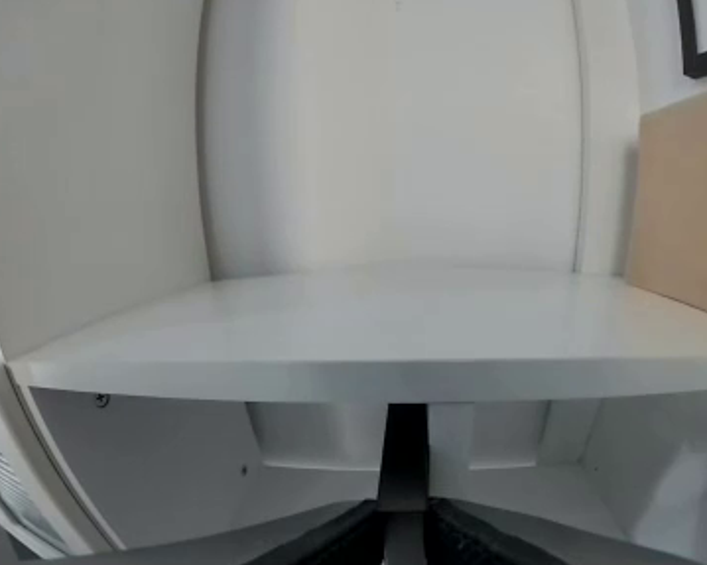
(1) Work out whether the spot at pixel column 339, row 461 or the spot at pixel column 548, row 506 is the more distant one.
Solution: For the spot at pixel column 339, row 461 versus the spot at pixel column 548, row 506, the deeper object is the spot at pixel column 339, row 461.
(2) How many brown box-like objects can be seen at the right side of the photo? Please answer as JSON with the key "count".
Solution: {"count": 1}
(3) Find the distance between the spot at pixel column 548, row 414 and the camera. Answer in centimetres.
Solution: The spot at pixel column 548, row 414 has a depth from the camera of 30.9 centimeters.
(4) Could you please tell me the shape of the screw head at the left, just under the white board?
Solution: The screw head is round.
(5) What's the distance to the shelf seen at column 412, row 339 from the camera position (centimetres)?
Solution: Measured from the camera, the shelf seen at column 412, row 339 is 10.2 centimeters away.
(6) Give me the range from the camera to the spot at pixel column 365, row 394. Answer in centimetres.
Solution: In this image, the depth of the spot at pixel column 365, row 394 is roughly 8.9 centimeters.
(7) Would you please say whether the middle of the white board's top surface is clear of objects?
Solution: Yes, it is clear.
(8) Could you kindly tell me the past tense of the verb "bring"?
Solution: Brought
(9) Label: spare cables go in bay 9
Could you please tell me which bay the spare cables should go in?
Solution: The spare cables should go in bay 9.
